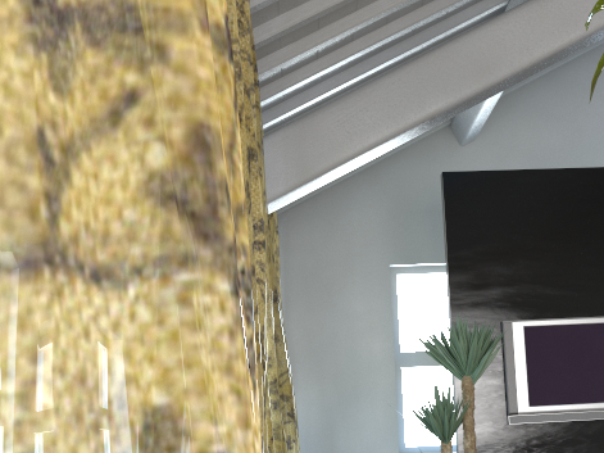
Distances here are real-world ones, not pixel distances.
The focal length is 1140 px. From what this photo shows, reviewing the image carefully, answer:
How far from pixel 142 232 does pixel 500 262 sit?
27.1 feet

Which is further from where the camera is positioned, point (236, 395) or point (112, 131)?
point (112, 131)

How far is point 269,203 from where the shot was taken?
220 inches

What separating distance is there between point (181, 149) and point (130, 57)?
1160mm

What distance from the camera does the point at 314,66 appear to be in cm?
586

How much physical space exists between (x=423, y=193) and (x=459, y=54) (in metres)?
3.28

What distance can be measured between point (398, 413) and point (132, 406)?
554 centimetres

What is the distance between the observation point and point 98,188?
13.1m

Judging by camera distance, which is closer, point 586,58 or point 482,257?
point 482,257

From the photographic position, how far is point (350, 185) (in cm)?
892

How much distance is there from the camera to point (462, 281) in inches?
279

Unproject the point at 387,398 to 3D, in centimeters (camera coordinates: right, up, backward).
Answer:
(65, -131, -861)

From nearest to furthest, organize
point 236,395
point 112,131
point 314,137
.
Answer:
point 314,137, point 236,395, point 112,131

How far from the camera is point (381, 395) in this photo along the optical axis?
28.3 ft

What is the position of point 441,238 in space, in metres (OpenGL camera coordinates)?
(1.09, -0.09, -8.84)

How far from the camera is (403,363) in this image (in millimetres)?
8768

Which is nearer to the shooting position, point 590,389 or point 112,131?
point 590,389

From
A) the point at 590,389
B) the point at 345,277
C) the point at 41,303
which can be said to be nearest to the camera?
the point at 590,389

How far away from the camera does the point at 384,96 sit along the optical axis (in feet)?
18.5

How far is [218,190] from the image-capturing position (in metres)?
11.1

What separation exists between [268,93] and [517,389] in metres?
2.49

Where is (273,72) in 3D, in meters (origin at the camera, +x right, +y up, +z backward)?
(-0.14, 0.76, -5.71)

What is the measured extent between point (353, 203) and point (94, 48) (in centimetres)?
534
